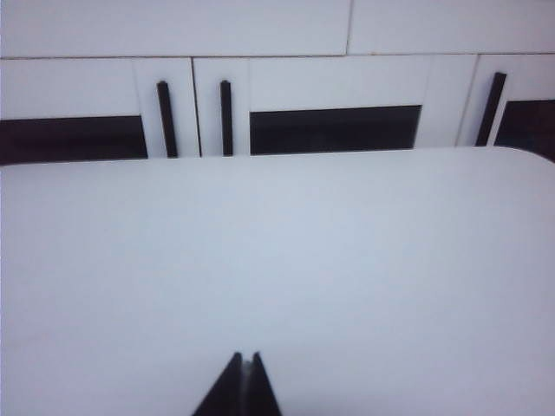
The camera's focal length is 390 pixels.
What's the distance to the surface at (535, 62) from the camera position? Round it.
60 centimeters.
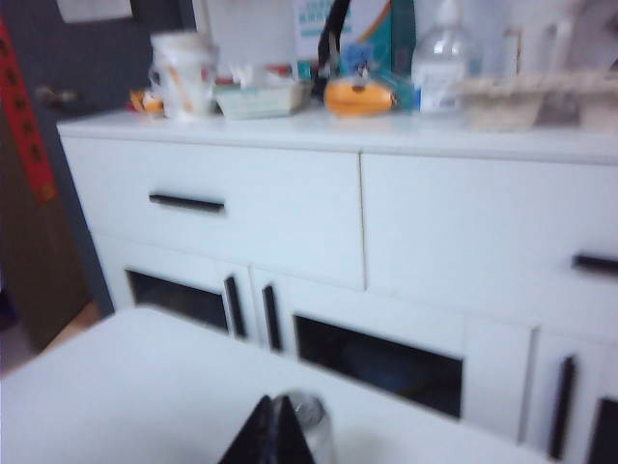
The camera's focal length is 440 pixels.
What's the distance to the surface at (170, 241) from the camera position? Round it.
77 centimeters.
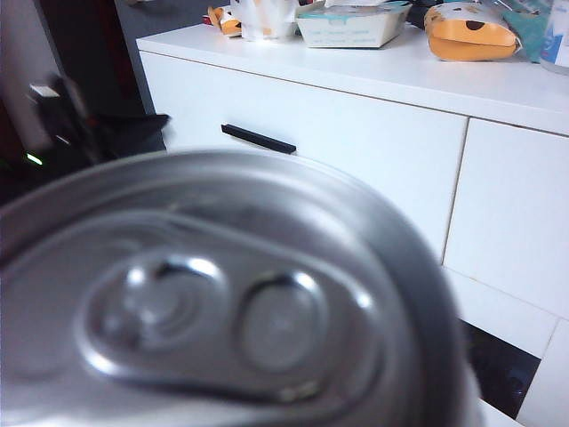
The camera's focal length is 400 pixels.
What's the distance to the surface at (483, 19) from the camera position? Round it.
45 centimeters.
